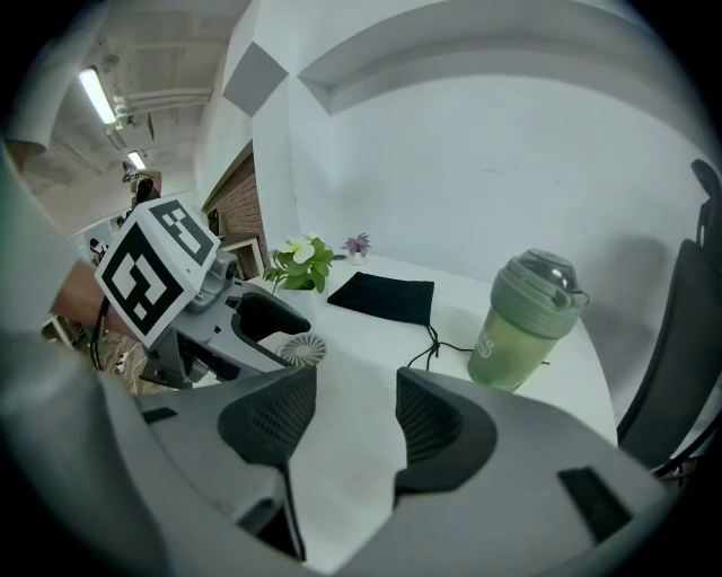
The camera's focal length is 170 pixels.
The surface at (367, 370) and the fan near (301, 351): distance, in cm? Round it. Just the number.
8
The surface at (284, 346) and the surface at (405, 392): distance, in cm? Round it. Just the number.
15
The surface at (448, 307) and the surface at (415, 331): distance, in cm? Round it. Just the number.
10
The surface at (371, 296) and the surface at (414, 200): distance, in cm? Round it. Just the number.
36
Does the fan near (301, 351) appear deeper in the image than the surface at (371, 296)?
No
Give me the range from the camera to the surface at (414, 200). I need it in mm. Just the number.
488
